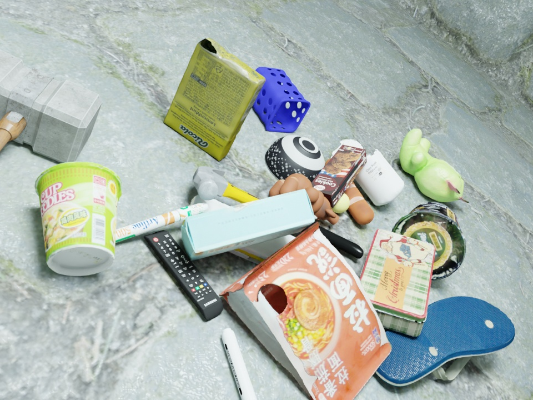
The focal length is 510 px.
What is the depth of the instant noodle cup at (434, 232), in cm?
97.8
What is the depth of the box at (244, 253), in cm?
77.3
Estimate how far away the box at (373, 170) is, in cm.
107.1
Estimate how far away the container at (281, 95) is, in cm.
107.2
